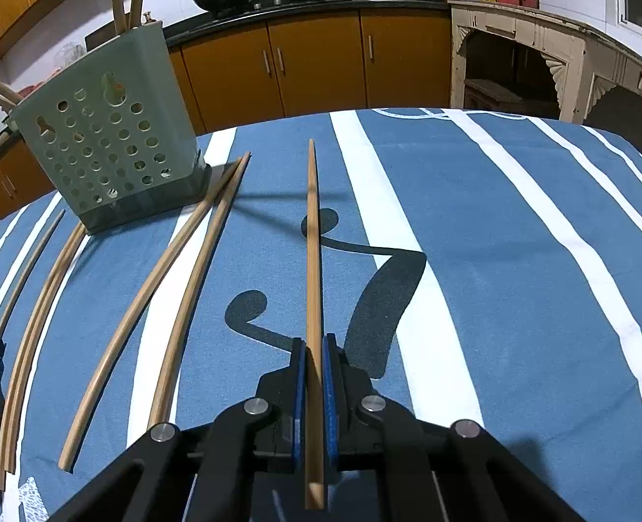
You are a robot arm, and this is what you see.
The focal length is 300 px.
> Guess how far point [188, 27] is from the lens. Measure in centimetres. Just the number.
124.0
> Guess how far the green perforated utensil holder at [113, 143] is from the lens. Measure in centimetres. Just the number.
16.9
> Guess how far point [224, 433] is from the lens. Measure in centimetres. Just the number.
6.0
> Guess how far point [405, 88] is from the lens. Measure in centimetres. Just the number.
119.4
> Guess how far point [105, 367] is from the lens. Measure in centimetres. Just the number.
12.8
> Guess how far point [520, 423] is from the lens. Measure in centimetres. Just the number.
9.5
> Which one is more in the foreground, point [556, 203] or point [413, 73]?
point [556, 203]
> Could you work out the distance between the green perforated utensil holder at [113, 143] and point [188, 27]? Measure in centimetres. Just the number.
177.4
